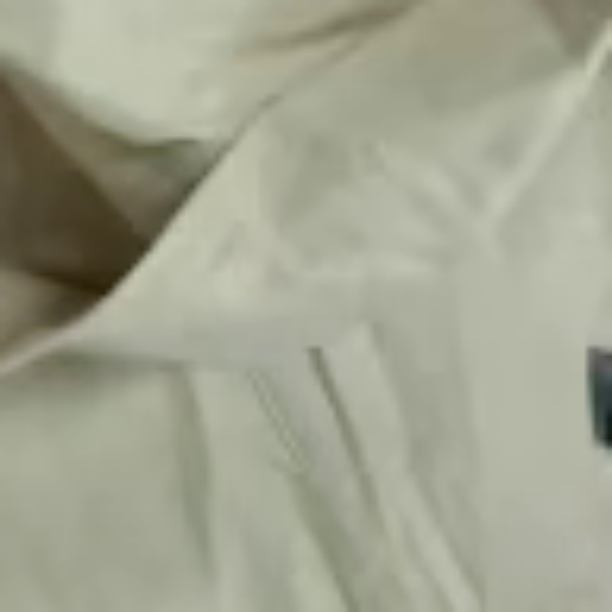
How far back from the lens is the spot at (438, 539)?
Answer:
approximately 446 millimeters
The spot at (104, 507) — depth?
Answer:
approximately 408 millimeters
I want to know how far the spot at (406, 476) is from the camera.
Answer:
approximately 435 millimeters
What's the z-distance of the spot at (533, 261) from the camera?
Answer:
approximately 421 millimeters
